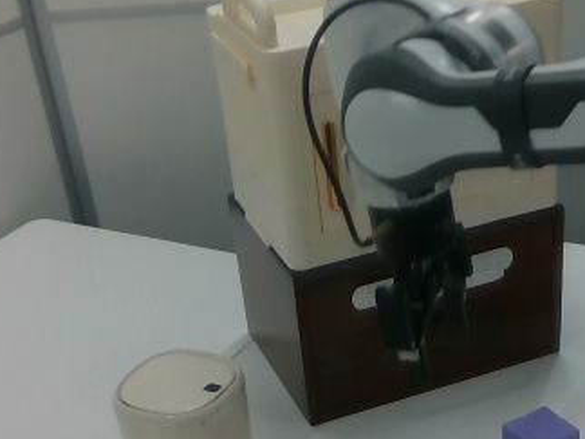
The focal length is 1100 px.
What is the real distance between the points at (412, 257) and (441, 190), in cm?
6.4
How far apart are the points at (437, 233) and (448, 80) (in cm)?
22.1
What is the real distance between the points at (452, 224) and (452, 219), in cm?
0.5
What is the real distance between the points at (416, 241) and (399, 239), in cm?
1.4
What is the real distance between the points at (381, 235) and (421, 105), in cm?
22.1
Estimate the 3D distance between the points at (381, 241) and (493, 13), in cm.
22.3
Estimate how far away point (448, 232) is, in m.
0.96
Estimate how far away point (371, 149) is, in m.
0.79
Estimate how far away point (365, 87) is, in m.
0.77
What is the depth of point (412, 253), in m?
0.96
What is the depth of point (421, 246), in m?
0.95
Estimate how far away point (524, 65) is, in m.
0.83
